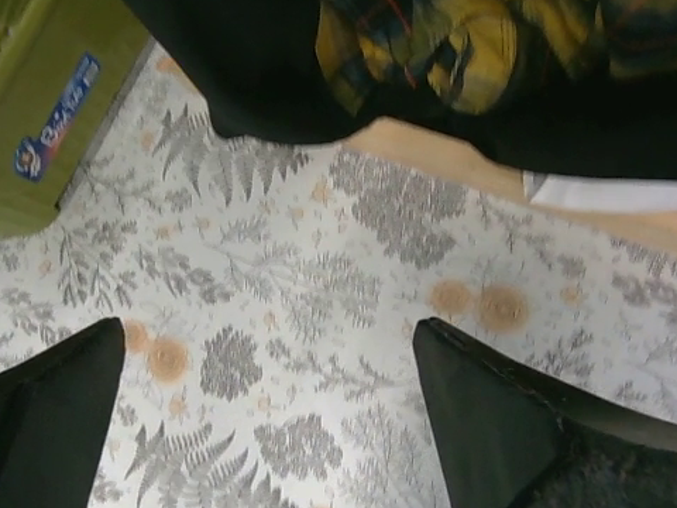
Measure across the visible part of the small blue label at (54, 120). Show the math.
Physical span ≈ 12.0 cm
Edge pixels: (21, 176), (92, 57)
Apparent span = √((92 - 21)² + (176 - 57)²) = 139 px
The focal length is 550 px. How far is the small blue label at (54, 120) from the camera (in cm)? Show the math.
Depth = focal length · physical span / apparent span = 550 · 12.0 / 139 = 47.5 cm
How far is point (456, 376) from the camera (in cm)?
11.3
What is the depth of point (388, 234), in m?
0.470
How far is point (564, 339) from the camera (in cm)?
42.3
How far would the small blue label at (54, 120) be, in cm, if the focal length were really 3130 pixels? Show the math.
Depth = focal length · physical span / apparent span = 3130 · 12.0 / 139 = 270.2 cm
